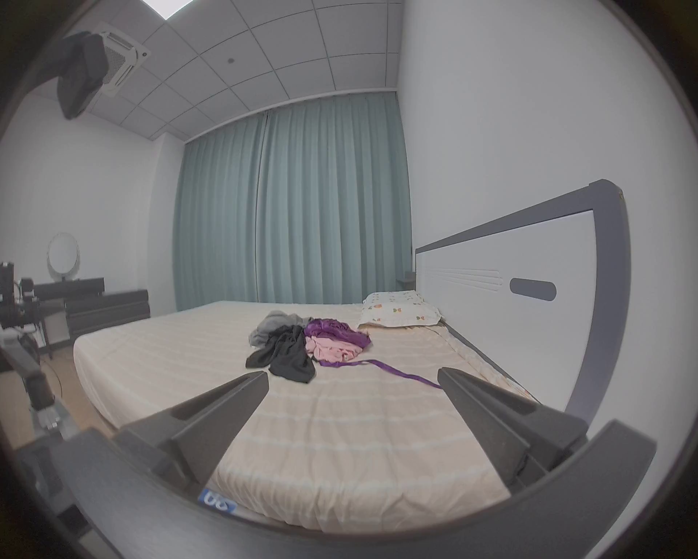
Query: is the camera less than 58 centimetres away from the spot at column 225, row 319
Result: No.
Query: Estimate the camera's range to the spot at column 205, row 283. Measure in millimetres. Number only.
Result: 2165
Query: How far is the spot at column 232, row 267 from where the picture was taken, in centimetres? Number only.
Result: 207.9
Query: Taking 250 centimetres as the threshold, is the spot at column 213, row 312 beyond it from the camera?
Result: No.
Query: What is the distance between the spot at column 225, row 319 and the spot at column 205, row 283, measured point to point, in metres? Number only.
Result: 1.541
